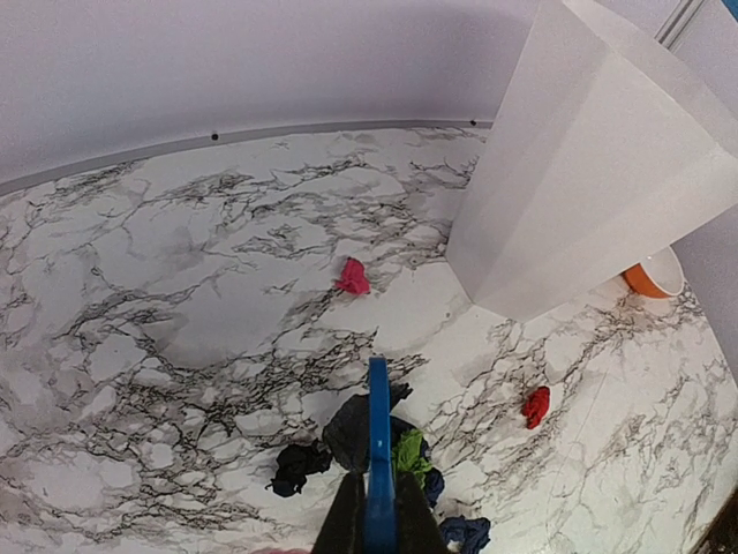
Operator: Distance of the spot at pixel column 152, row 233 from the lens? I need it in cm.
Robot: 35.6 cm from the camera.
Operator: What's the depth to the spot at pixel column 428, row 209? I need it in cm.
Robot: About 46.0 cm.
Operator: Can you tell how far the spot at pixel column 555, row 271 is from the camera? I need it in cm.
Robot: Looks like 30.7 cm.
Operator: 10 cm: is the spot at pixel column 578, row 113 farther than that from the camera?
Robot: Yes
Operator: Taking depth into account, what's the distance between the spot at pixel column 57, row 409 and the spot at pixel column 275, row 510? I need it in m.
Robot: That's roughly 0.214 m.
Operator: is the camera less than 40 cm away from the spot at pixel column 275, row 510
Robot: Yes
